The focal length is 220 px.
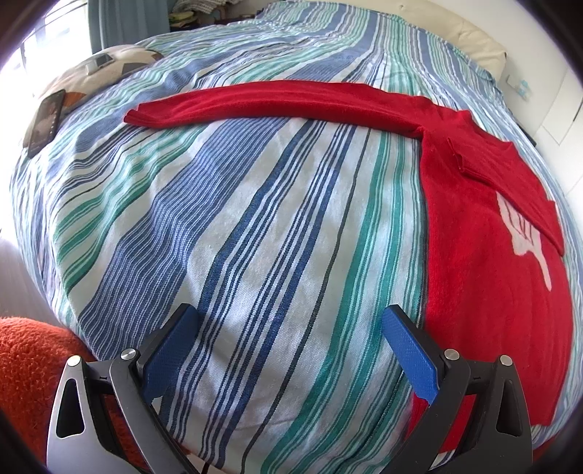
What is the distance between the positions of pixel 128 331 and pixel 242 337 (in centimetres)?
6.5

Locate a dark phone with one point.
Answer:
(46,122)

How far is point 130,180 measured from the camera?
5.44 inches

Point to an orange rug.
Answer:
(26, 365)

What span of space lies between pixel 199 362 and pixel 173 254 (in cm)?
6.0

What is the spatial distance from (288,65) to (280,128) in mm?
219

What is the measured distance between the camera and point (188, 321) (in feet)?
0.302

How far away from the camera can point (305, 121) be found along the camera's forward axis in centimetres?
18.3

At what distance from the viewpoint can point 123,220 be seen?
0.120m

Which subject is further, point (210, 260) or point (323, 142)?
point (323, 142)

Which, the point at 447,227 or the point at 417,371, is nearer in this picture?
the point at 417,371

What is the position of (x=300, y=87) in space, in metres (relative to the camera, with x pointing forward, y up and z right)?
(0.227, 0.189, 0.014)

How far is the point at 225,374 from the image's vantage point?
9.0cm

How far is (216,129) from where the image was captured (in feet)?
0.564

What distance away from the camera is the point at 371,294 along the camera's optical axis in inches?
4.47

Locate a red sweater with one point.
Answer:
(485, 263)

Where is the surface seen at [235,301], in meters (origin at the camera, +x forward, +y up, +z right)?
(0.105, -0.029, -0.026)

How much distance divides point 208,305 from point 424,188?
6.96 inches

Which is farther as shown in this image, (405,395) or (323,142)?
(323,142)

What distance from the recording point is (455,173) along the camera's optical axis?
17.8 cm

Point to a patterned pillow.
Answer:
(109, 69)
